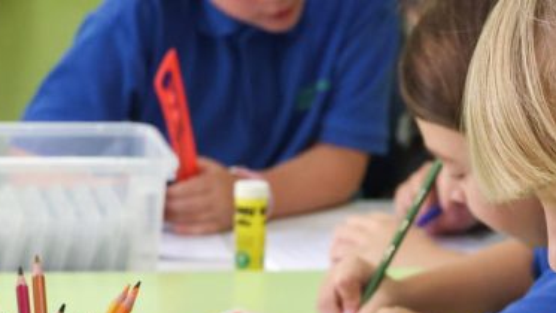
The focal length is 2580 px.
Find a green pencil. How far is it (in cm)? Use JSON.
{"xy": [401, 231], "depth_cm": 224.8}
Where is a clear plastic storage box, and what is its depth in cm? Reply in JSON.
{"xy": [2, 194], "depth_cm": 240.9}
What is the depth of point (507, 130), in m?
1.589
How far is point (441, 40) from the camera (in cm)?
204.8
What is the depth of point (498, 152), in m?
1.598
